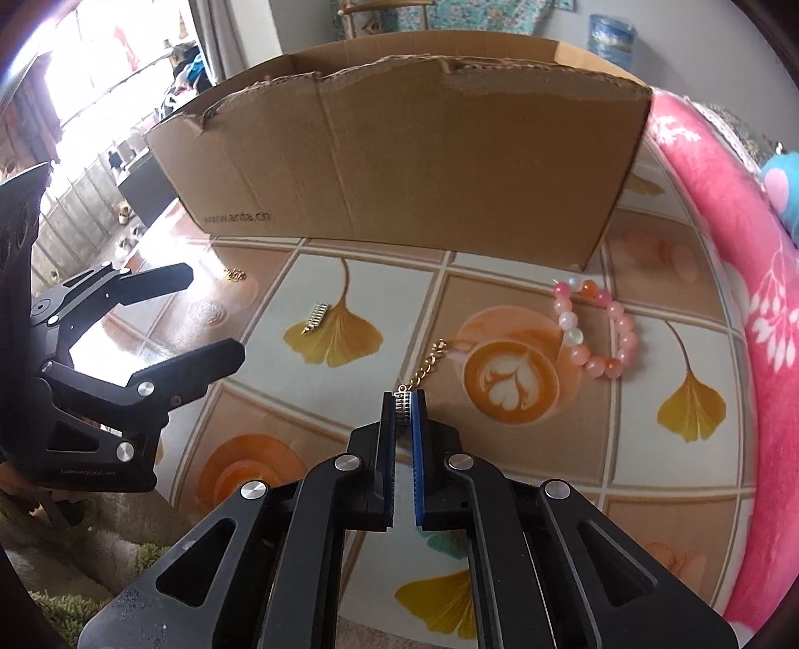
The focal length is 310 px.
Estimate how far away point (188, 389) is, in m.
0.09
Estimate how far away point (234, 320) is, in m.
0.16
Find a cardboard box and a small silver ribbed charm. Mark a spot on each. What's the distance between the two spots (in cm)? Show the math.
Cardboard box: at (484, 143), depth ≈ 11.0 cm
Small silver ribbed charm: at (320, 309), depth ≈ 16.2 cm
Gap across the image ≈ 10.5 cm
Depth gap = 16.2 − 11.0 = 5.2 cm
Straight-line distance = √(gap across the image² + depth gap²) = √(10.5² + 5.2²) = 11.7 cm
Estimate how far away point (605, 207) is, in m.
0.12
